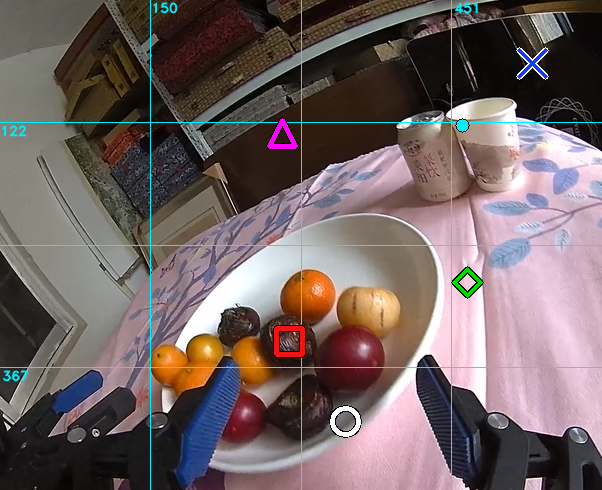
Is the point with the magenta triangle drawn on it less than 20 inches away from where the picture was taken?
No.
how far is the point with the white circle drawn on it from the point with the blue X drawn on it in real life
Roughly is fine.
92 inches.
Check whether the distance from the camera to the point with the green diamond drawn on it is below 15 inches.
Yes.
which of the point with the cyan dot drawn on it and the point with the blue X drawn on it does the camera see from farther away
The point with the blue X drawn on it.
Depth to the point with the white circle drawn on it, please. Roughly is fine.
6 inches.
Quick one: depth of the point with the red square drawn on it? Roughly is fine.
8 inches.
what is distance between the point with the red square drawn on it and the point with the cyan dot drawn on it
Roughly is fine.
10 inches.
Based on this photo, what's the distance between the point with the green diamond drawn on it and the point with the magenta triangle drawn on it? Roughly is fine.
42 inches.
